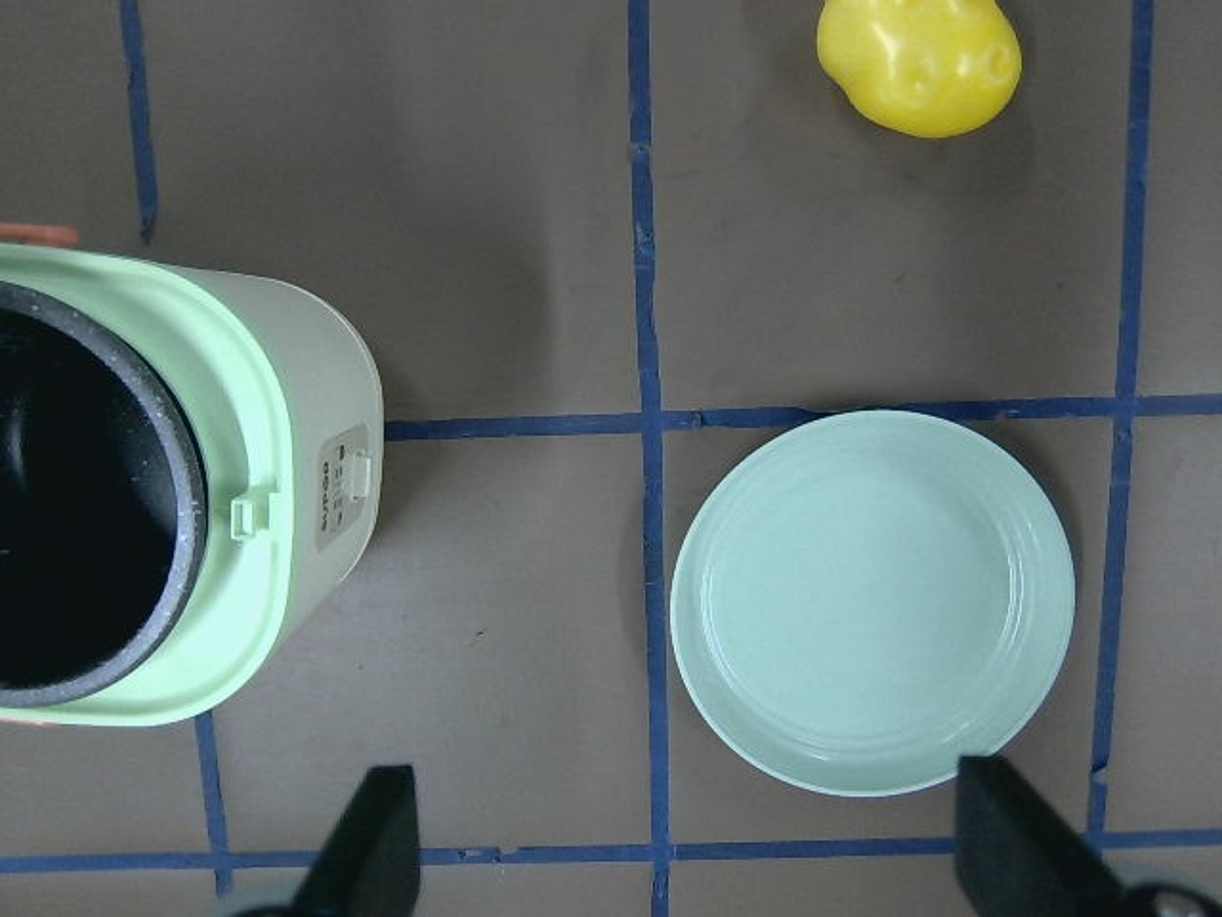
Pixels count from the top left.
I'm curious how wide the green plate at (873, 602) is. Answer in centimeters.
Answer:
20.3 centimetres
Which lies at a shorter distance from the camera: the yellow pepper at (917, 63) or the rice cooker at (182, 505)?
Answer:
The rice cooker
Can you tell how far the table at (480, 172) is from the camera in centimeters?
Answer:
43.0 centimetres
